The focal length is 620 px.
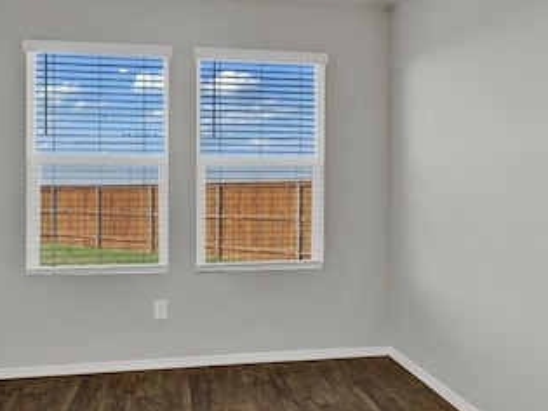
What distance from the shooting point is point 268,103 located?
4.22 meters

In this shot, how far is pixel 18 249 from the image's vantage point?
3822mm

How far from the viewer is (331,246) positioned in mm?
4263

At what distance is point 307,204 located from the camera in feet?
14.0

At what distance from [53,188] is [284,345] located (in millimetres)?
1836

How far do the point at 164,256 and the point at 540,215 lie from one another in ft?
7.66

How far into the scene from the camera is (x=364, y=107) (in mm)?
4307

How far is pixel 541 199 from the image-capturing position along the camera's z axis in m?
2.61

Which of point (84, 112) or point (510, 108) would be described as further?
point (84, 112)

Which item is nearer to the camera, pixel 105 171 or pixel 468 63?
pixel 468 63

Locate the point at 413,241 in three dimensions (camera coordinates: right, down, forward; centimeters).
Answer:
(89, 23, 395)

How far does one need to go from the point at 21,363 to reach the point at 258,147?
207 centimetres

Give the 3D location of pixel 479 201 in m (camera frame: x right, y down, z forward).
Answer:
(1.04, -0.02, 3.14)

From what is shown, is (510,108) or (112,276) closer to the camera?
(510,108)

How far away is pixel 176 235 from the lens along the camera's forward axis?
13.3 ft

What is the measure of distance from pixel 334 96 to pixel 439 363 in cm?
188

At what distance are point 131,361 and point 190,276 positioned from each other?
673mm

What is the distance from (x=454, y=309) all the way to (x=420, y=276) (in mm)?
495

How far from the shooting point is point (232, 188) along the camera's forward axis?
4.18 m

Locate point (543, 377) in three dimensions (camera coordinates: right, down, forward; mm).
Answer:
(1122, 716, 2538)

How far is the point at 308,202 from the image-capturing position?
428 cm
